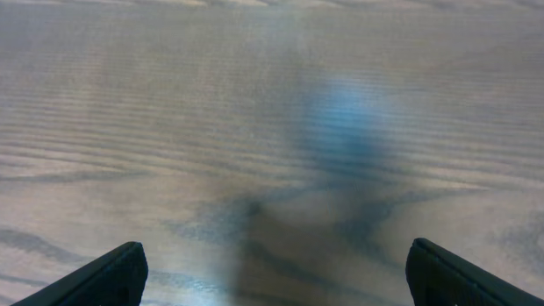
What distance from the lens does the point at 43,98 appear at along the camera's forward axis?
251 mm

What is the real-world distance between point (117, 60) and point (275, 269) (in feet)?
0.762

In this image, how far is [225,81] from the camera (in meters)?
0.249

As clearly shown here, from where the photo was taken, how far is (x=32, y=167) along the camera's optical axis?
0.738 feet

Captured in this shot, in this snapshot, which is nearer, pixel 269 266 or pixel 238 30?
pixel 269 266

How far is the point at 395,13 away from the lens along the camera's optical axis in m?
0.271

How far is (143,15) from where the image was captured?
28.6 cm

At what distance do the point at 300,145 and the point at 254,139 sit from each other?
0.118 feet

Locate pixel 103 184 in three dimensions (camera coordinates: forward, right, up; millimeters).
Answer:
(217, -129, -24)

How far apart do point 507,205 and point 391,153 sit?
3.31 inches

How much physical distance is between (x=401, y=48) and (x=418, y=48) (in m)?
0.015

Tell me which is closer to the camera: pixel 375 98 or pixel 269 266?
pixel 269 266

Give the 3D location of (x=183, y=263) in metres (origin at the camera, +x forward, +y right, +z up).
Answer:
(0.193, -0.060, -0.075)

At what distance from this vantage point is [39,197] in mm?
215

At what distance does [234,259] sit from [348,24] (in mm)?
229

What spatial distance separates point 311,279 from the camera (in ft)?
0.609

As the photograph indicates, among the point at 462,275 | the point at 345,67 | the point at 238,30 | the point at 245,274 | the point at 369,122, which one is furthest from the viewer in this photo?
the point at 238,30

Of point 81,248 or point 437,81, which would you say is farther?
point 437,81

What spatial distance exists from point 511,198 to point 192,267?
0.226 m

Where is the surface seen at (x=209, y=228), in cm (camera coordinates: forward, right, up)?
(20.1, -4.4, -5.3)

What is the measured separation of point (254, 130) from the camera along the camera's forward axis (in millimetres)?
229

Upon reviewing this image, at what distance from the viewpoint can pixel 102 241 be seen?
20.1cm

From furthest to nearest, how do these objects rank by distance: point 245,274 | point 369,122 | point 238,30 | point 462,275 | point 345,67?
point 238,30 > point 345,67 > point 369,122 > point 245,274 > point 462,275
